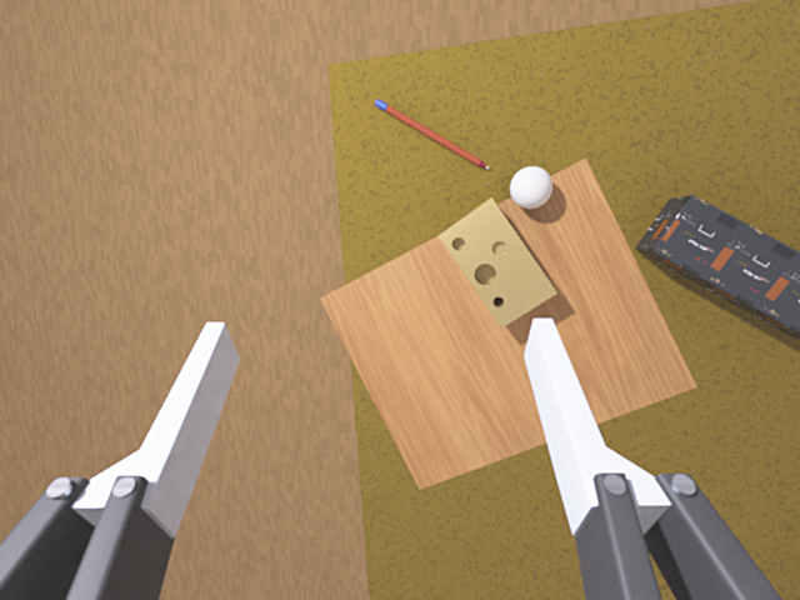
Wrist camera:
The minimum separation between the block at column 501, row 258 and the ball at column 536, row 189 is 1.6 cm.
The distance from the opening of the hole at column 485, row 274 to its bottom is 2.1 cm.
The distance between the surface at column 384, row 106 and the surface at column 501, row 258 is 20.1 cm.
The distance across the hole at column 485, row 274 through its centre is 2.2 cm.
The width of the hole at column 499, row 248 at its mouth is 1.4 cm.
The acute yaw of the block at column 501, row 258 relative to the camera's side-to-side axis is 54 deg.
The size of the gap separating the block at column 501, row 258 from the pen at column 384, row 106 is 3.1 cm.
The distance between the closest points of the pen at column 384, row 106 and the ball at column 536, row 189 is 3.0 cm.
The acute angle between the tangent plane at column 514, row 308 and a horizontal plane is 0 deg.
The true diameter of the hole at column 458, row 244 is 1.3 cm.
